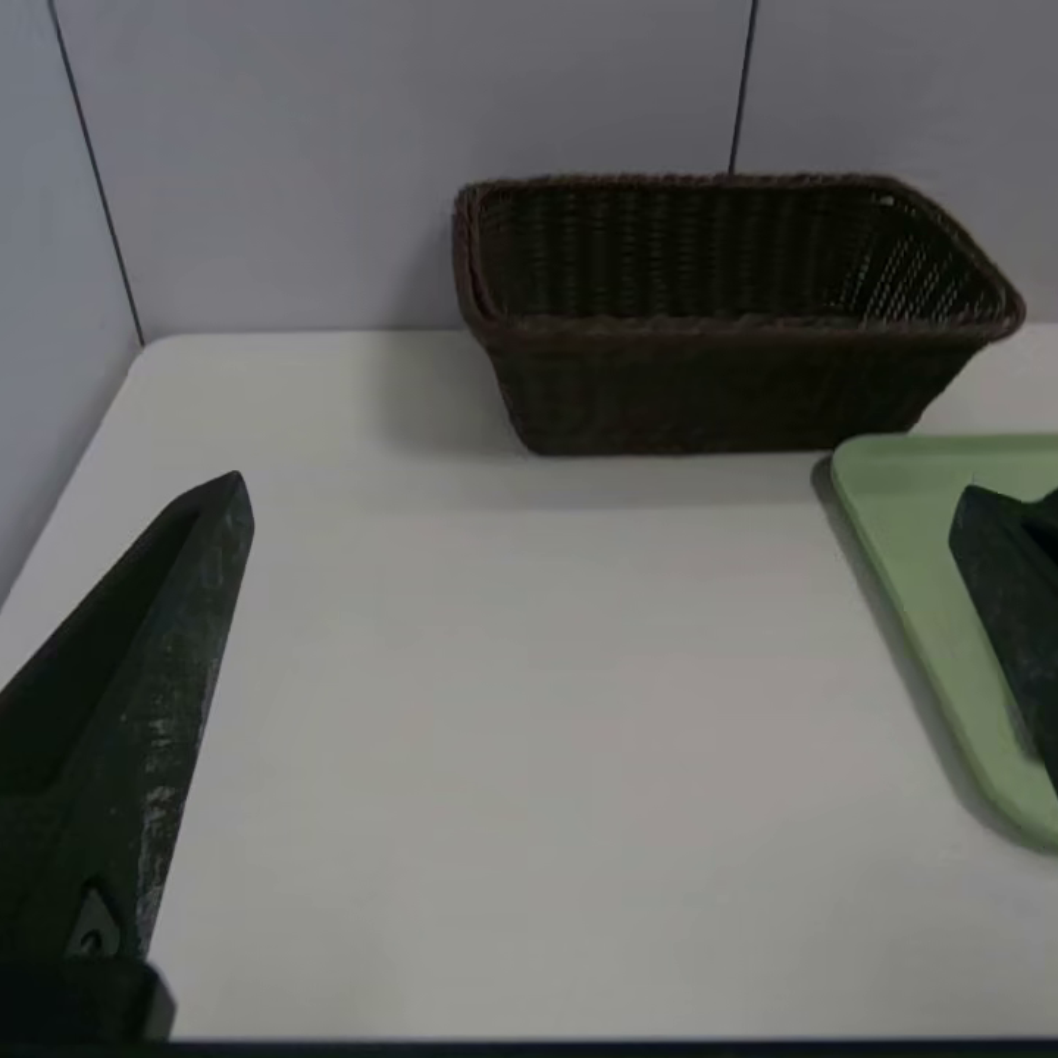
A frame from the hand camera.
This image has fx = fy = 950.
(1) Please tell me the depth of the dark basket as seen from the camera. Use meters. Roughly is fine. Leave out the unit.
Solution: 0.46
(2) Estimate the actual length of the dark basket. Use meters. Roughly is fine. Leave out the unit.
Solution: 0.28
